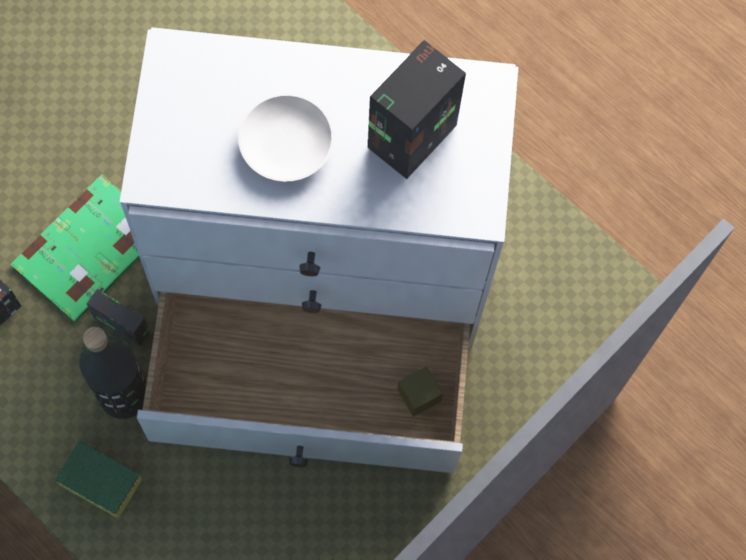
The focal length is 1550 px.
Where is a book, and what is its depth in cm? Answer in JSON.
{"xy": [81, 250], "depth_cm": 239.3}
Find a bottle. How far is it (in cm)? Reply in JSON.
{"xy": [112, 373], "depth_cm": 212.7}
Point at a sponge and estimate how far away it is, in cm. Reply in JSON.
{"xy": [98, 479], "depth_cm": 225.3}
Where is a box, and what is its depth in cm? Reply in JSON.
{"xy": [415, 109], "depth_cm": 180.2}
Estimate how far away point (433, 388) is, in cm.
228.7
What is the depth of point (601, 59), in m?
3.252
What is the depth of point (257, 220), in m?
1.924
